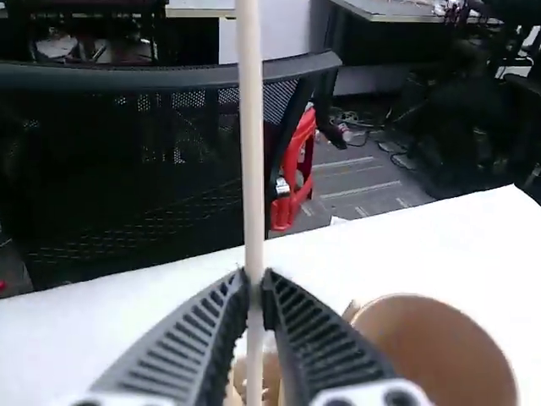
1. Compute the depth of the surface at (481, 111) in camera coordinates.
Approximately 1.663 meters.
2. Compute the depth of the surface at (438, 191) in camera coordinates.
Approximately 1.807 meters.
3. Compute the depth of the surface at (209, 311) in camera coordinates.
Approximately 0.103 meters.
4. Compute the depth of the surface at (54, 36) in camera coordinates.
Approximately 1.072 meters.
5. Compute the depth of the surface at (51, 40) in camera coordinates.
Approximately 1.057 meters.
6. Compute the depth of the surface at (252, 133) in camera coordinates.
Approximately 0.114 meters.
